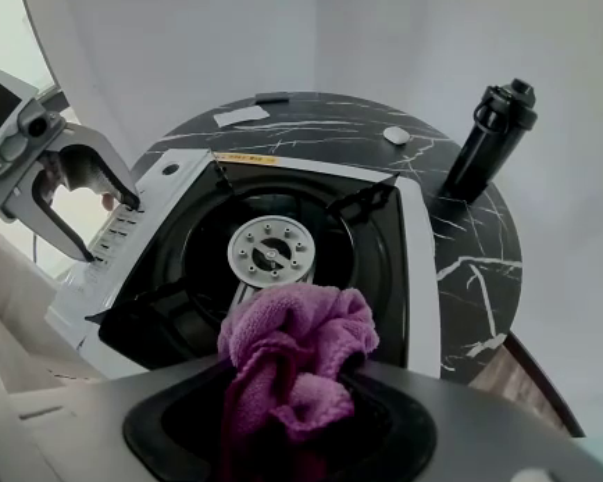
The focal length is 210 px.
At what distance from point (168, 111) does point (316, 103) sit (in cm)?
50.5

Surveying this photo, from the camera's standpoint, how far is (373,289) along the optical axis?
141 mm

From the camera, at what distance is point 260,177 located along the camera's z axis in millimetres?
211

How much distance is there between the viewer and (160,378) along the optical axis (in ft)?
0.199

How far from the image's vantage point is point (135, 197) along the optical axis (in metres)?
0.168

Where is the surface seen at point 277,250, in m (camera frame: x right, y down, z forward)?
(-0.019, 0.008, 0.168)

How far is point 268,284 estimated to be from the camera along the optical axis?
5.53 inches

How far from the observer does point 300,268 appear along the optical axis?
0.498 feet

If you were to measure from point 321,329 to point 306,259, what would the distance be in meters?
0.069

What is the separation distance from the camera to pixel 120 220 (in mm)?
170

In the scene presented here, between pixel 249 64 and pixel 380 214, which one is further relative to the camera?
pixel 249 64

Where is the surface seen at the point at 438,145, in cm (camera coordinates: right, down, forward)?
(33.6, -23.4, 45.1)

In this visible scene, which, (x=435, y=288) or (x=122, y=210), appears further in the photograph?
(x=122, y=210)

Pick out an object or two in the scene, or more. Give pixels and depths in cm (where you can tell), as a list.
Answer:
- round burner [270,246]: 17.0 cm
- black bottle [492,135]
- table [473,274]: 25.1 cm
- bunched purple cloth [299,352]: 8.3 cm

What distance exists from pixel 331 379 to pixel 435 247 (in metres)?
0.268

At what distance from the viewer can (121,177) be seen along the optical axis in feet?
0.514

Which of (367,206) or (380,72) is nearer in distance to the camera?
(367,206)

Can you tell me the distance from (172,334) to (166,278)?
4.5 centimetres
